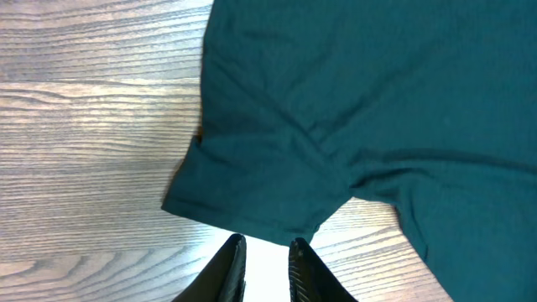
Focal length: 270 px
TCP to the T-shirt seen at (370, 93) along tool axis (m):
0.198
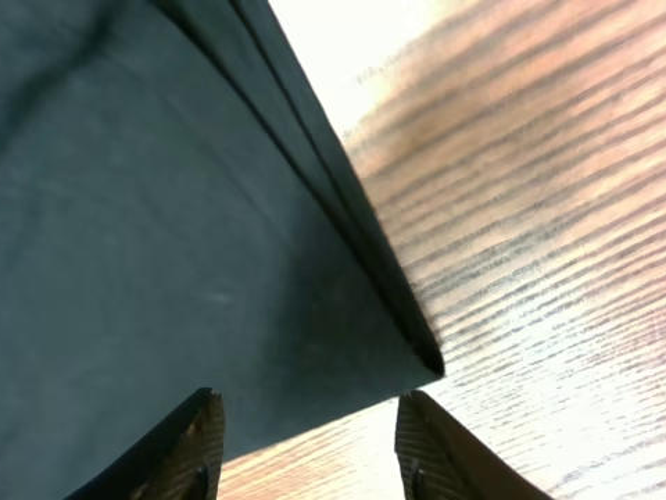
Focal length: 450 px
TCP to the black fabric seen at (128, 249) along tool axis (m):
0.075
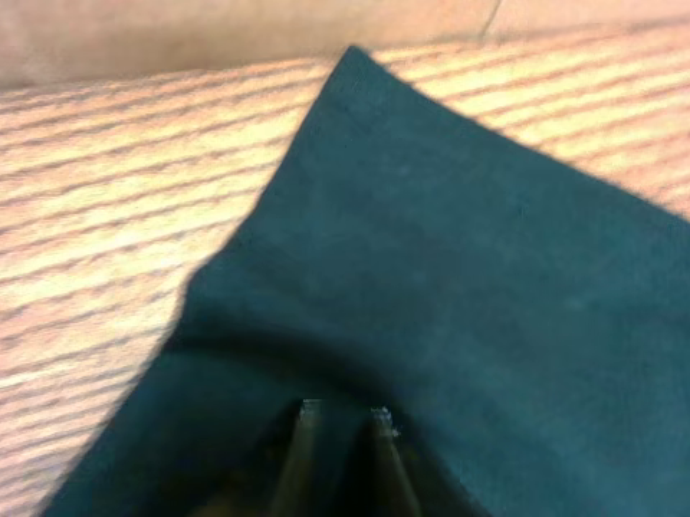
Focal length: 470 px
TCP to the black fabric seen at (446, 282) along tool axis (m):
0.027
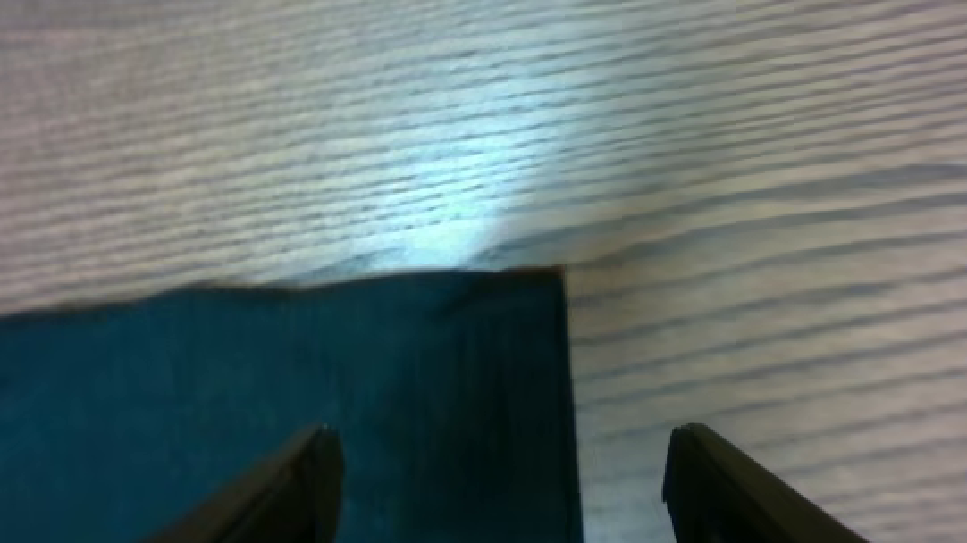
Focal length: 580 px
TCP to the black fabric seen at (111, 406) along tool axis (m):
0.070
